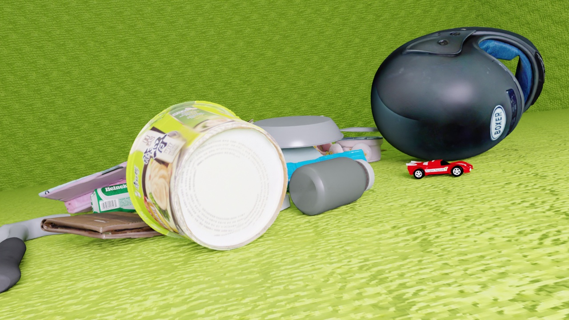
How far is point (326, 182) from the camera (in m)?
0.469
